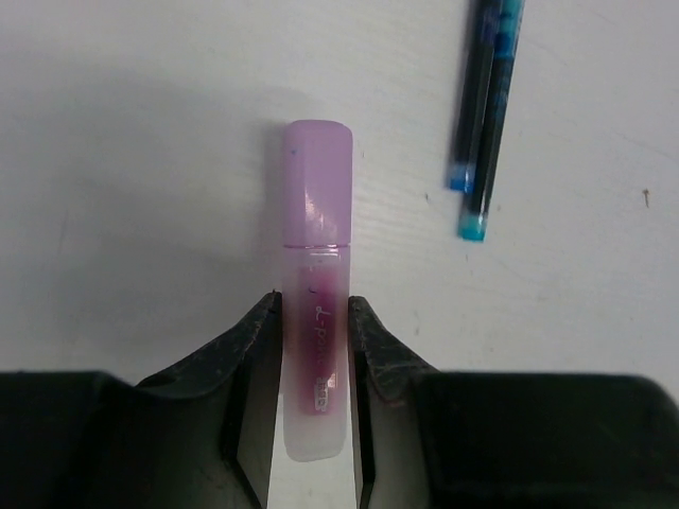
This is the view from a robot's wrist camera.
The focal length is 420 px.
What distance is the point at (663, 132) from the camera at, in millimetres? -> The point at (663, 132) sits 204 millimetres from the camera.
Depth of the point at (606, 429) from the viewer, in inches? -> From the lens, the point at (606, 429) is about 1.2 inches away.
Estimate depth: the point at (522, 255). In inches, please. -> In this image, the depth of the point at (522, 255) is roughly 7.7 inches.
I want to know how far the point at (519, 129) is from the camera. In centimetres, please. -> The estimated depth of the point at (519, 129) from the camera is 18.2 centimetres.
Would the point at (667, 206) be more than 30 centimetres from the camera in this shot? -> No.
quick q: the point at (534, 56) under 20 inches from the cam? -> Yes.
